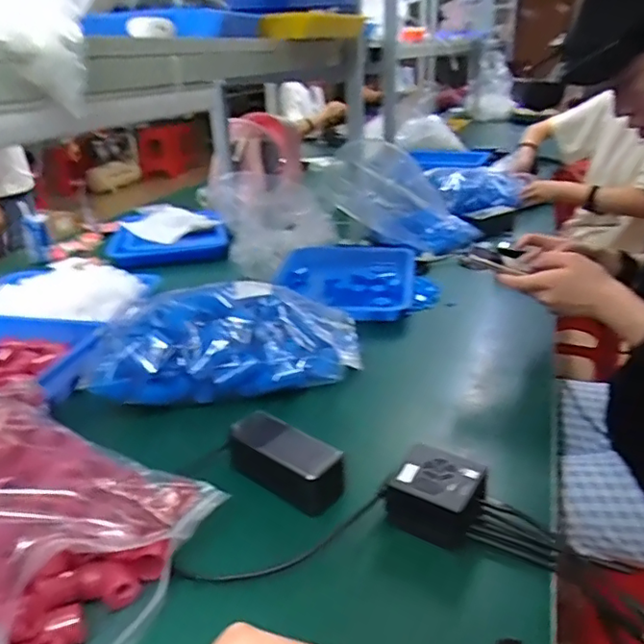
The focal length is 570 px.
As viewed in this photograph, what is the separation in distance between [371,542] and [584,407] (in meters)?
0.688

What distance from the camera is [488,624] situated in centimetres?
48.8

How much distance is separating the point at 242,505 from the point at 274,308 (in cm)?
28.0

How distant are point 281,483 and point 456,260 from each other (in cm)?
81.8

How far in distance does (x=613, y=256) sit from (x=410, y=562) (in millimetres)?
678

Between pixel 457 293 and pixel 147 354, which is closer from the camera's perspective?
pixel 147 354

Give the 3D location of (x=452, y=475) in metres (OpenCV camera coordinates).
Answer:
(0.126, 0.148, 0.548)

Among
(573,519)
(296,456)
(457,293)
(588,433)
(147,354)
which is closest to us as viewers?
(296,456)

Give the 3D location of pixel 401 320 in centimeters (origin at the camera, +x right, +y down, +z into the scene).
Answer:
(13.7, -0.2, 98.2)

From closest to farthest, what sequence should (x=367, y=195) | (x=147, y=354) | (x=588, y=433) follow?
(x=147, y=354) → (x=588, y=433) → (x=367, y=195)

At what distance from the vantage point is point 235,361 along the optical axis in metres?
0.748

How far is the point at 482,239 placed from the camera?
1.399 metres

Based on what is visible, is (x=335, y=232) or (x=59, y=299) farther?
(x=335, y=232)

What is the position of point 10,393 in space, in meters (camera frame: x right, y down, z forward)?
(-0.363, 0.083, 0.659)

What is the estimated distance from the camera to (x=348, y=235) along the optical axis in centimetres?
149.6

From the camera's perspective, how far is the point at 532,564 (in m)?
0.509

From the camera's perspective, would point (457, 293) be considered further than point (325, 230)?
No

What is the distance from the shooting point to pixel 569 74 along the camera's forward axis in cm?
68.9

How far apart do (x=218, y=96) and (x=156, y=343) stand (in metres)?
0.821

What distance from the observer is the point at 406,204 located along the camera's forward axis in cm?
138.7

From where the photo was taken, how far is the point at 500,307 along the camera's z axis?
41.19 inches

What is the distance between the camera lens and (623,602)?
19.47 inches

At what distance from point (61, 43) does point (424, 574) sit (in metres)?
0.563
